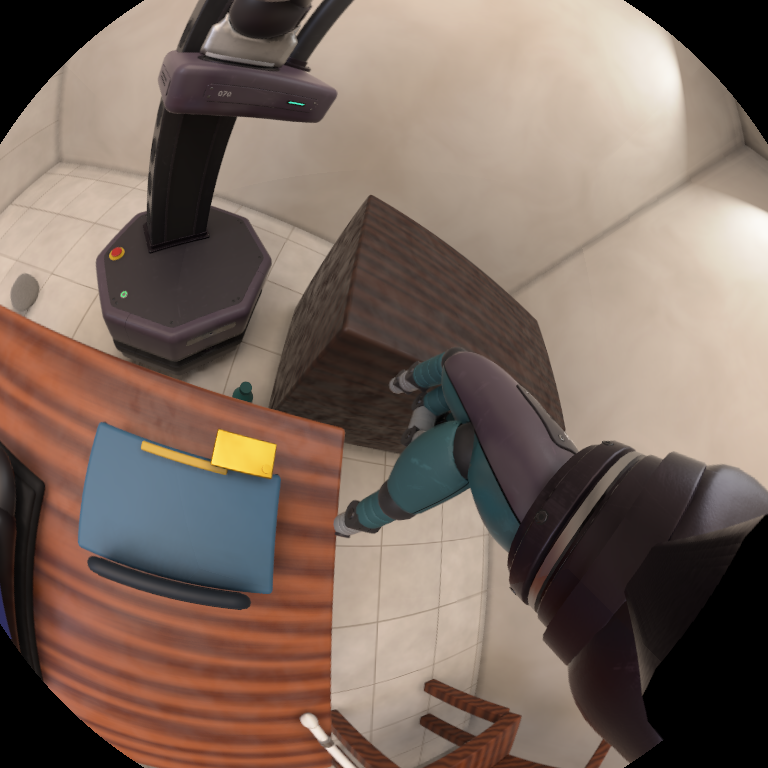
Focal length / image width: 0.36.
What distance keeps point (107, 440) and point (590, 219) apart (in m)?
1.76

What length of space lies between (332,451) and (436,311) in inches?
12.92

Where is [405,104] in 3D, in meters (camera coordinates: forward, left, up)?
(0.623, -0.079, 1.029)

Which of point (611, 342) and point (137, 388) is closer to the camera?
point (137, 388)

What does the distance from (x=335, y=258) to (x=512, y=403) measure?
0.63m

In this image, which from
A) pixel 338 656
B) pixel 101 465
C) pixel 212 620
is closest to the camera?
pixel 101 465

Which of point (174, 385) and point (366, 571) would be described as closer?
point (174, 385)

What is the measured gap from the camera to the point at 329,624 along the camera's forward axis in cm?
28.1

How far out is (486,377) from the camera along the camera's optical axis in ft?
0.35

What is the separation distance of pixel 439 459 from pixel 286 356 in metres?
0.74

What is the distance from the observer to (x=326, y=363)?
17.67 inches

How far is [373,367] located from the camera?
45.4cm

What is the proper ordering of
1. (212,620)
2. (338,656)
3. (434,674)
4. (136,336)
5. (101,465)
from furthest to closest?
(434,674) → (338,656) → (136,336) → (212,620) → (101,465)

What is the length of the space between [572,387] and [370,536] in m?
1.04

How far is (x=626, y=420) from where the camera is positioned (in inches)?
30.19

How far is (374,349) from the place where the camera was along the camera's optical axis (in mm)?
407

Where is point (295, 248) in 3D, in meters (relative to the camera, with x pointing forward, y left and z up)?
(1.102, 0.406, 0.622)

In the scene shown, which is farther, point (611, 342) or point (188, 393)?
point (611, 342)

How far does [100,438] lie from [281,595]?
29.2 cm

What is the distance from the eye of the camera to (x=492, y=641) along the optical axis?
2.711 feet

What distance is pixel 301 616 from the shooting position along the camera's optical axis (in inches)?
10.53

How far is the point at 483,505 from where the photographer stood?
0.250 feet

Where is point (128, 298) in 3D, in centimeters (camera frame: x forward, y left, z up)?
(41.4, 59.5, 19.9)
